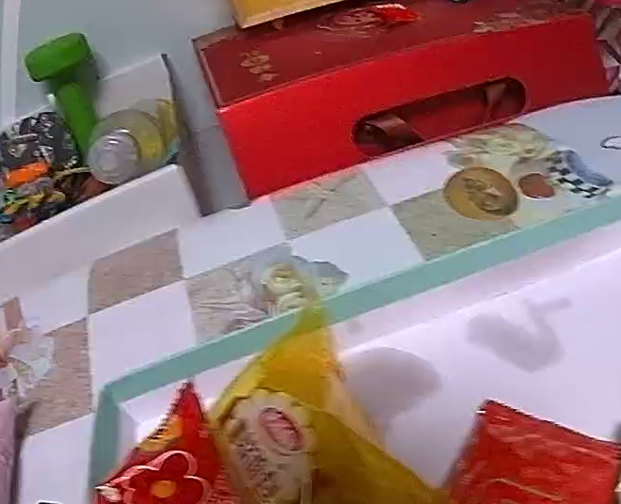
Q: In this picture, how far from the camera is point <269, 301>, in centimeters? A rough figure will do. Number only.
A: 30
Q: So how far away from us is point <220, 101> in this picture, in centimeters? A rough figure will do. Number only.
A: 42
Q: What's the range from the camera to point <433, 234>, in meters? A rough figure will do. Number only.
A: 0.30
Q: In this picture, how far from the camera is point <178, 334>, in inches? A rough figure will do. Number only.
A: 12
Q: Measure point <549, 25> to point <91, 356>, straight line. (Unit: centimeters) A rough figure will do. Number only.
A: 42
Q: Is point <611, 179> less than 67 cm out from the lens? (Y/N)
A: Y
